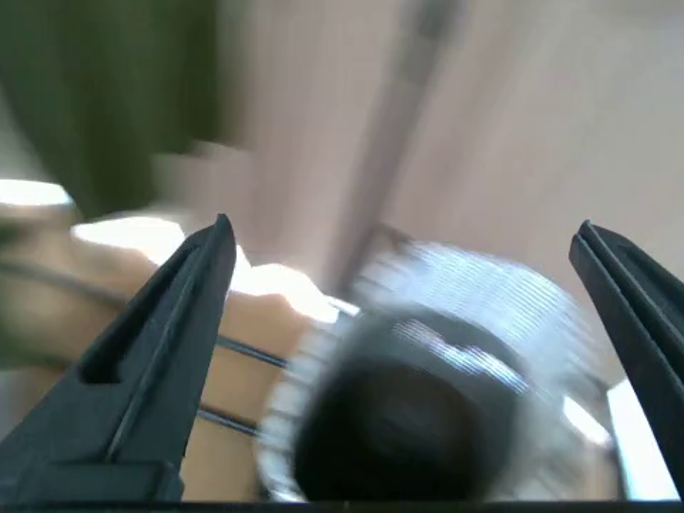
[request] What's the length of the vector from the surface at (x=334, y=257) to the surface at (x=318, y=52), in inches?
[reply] roughly 18.5 in
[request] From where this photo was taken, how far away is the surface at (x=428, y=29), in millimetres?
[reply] Looks like 691 mm.
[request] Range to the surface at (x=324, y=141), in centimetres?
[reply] Roughly 87.2 cm.
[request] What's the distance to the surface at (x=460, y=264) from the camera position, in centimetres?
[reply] 75.6 cm from the camera.
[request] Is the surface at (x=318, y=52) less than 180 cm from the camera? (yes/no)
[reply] Yes
